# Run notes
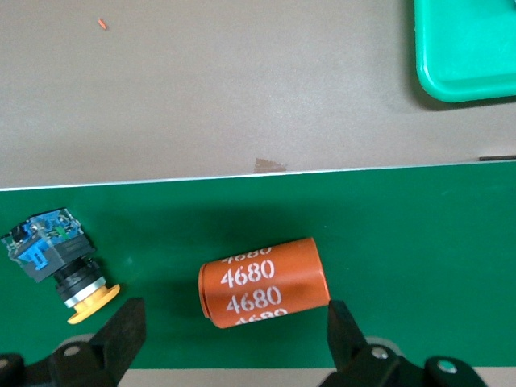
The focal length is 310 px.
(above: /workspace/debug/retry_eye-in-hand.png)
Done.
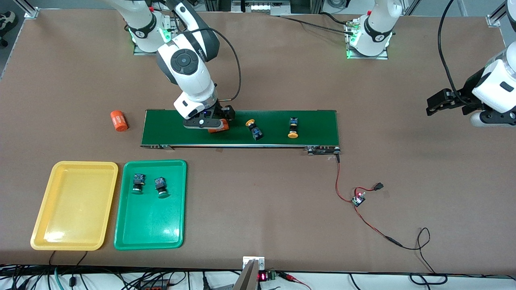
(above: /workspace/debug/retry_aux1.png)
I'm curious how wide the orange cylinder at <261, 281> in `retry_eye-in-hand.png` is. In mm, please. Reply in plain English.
Close to 43 mm.

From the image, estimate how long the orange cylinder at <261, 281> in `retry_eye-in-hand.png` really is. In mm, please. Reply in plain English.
Approximately 79 mm.

